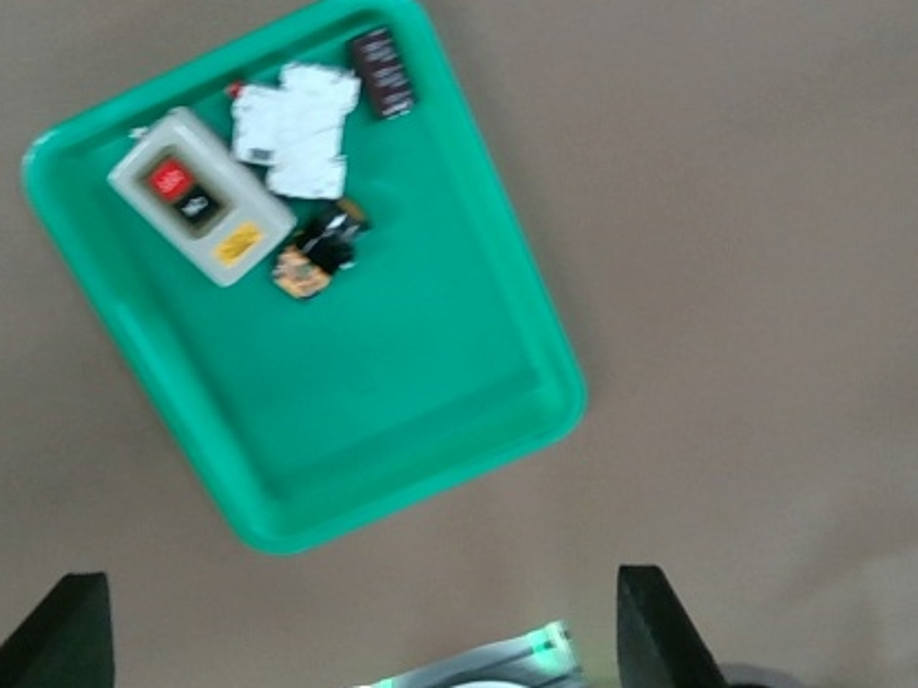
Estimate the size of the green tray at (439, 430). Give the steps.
Real span ≈ 33.0 cm
Opposite edges: (203, 56), (412, 503)
Span in pixels = √((412 − 203)² + (503 − 56)²) = 493 px
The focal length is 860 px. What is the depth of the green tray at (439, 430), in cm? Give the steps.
Distance = focal length × real span ÷ span in pixels = 860 × 33.0 ÷ 493 = 57.6 cm
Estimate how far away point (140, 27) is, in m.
0.518
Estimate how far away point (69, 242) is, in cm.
52.9
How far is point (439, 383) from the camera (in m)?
0.608
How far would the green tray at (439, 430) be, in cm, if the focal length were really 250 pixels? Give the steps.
Distance = focal length × real span ÷ span in pixels = 250 × 33.0 ÷ 493 = 16.7 cm
